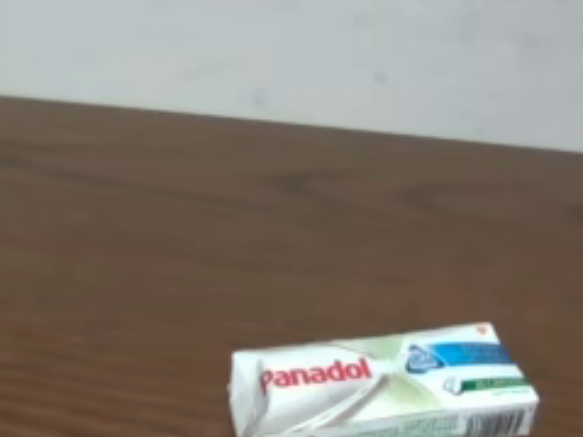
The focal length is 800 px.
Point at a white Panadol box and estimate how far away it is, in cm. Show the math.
Pixel: (386, 396)
Endpoints: (231, 415), (524, 374)
Apparent size = sqrt((524 - 231)^2 + (415 - 374)^2) = 296 px
Actual size: about 12.3 cm
Distance = focal length * actual size / apparent size = 800 * 12.3 / 296 = 33.2 cm
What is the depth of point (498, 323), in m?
0.416
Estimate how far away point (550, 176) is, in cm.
56.5
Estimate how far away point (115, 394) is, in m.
0.352
